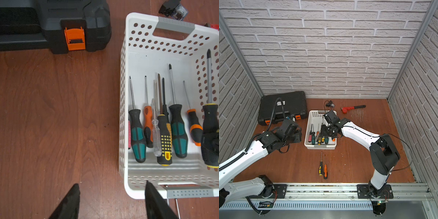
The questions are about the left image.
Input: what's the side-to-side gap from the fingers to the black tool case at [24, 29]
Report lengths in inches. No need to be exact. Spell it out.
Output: seven inches left
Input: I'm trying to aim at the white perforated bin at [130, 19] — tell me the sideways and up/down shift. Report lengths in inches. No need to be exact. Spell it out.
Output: one inch right, five inches up
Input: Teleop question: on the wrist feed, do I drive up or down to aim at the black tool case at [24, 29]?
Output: up
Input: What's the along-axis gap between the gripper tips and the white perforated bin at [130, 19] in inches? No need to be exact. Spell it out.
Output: nine inches
